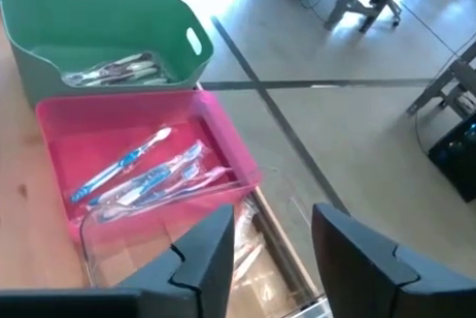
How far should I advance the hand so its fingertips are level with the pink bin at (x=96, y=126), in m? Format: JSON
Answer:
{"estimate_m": 0.375}
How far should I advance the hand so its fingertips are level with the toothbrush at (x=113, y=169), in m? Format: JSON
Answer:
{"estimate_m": 0.324}
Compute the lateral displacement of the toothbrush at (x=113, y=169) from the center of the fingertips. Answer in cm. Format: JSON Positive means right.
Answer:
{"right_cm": -19.4}
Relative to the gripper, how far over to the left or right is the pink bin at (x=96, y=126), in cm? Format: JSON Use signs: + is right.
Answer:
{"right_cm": -23.2}
